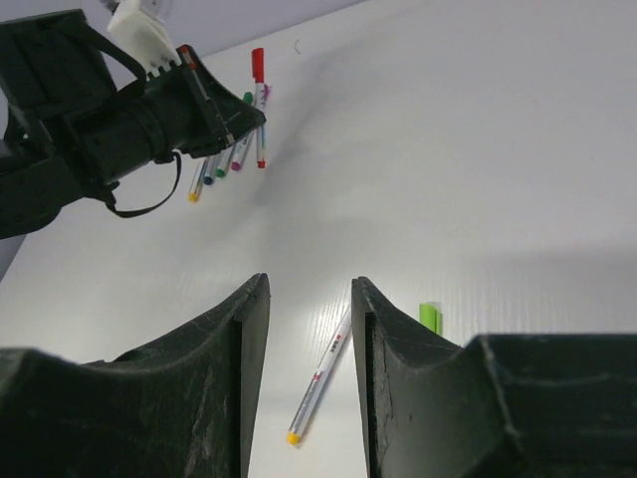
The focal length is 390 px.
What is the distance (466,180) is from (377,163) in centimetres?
9.3

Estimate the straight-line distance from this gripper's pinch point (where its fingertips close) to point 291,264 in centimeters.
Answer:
24.2

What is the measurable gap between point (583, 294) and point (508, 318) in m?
0.052

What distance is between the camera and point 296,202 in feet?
1.395

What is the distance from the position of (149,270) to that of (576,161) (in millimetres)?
462

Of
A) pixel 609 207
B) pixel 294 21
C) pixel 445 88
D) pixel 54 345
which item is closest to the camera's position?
pixel 609 207

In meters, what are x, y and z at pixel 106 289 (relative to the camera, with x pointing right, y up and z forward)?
(-0.284, -0.068, 0.500)

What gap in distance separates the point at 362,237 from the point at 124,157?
215 millimetres

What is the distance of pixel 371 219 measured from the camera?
37.2 cm

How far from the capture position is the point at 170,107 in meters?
0.345

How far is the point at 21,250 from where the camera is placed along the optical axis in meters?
0.651

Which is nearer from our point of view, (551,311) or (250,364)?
(250,364)

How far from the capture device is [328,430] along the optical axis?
29.8 cm

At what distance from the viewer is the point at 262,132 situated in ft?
1.628

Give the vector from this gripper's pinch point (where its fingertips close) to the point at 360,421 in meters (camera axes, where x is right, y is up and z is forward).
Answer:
(0.029, -0.122, 0.141)

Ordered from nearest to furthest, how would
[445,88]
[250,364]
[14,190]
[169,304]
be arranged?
[250,364] < [14,190] < [445,88] < [169,304]

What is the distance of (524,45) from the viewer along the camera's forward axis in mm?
390

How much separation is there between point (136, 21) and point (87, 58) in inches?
2.71

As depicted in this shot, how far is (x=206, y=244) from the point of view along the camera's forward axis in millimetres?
456

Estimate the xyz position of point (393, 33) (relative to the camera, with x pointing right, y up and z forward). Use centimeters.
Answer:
(8.5, 25.5, 48.9)

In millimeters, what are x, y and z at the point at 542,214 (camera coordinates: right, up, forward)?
(170, 17, 304)

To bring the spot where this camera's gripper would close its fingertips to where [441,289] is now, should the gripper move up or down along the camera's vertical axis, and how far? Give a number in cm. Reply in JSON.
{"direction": "down", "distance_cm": 2.5}

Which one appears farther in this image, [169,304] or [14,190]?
[169,304]

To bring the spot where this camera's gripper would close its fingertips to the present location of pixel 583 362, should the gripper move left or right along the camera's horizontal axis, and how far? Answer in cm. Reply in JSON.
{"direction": "right", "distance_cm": 2.5}

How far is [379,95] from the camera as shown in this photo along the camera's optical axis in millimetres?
448

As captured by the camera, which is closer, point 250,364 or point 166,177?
point 250,364

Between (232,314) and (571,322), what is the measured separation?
0.825 feet
